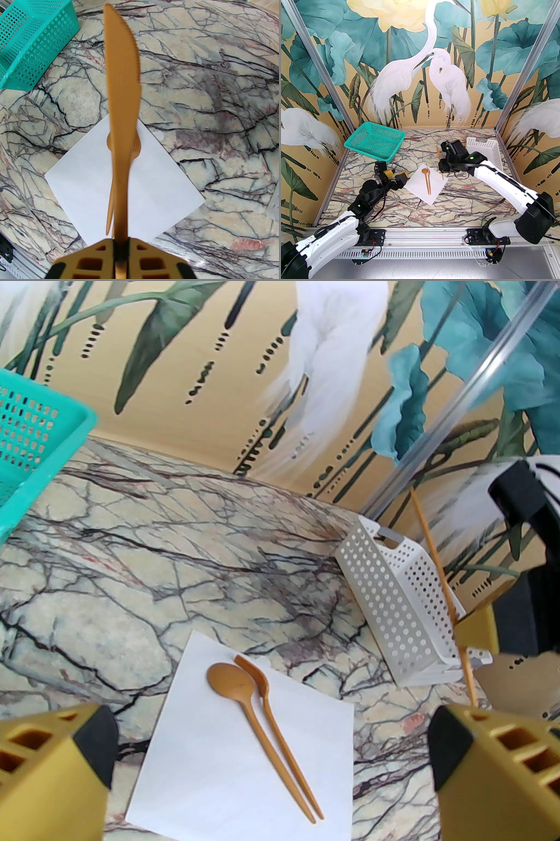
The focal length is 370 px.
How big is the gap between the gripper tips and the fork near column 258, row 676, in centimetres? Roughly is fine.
25
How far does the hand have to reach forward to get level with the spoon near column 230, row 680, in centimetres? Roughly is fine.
16
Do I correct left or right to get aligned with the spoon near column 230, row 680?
left
